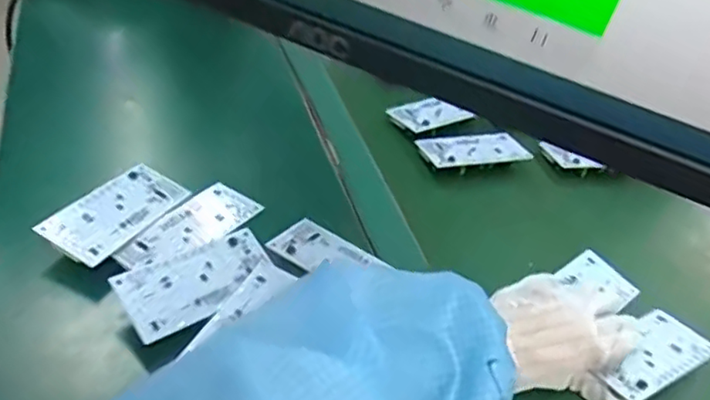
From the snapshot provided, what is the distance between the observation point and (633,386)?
444mm

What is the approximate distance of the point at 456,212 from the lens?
26.91 inches

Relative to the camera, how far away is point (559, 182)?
679 mm

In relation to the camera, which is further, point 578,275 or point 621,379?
point 578,275

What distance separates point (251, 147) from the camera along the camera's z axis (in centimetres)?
114.8

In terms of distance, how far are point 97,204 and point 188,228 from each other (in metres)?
0.074

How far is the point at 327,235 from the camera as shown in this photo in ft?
1.680

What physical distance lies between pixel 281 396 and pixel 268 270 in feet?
0.645

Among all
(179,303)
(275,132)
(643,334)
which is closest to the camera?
(179,303)

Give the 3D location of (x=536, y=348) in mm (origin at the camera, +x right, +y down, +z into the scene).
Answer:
(125, 102, 425)

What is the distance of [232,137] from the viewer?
1.120m

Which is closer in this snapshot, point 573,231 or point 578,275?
point 578,275

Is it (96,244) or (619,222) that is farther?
(619,222)

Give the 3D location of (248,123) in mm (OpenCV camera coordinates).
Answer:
(-192, -137, 1113)

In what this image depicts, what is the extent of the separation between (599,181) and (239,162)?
2.259 feet

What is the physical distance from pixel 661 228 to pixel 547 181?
132 millimetres

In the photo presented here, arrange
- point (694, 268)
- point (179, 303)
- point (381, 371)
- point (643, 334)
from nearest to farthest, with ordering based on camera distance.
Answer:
point (381, 371) < point (179, 303) < point (643, 334) < point (694, 268)

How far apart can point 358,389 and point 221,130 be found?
2.798ft

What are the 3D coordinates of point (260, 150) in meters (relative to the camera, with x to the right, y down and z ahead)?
(-0.178, -0.092, 1.161)

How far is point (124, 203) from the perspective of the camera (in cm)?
50.0

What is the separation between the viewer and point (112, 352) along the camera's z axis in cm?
43.0

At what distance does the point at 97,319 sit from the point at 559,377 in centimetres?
33.1

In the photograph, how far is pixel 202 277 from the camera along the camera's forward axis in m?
0.452
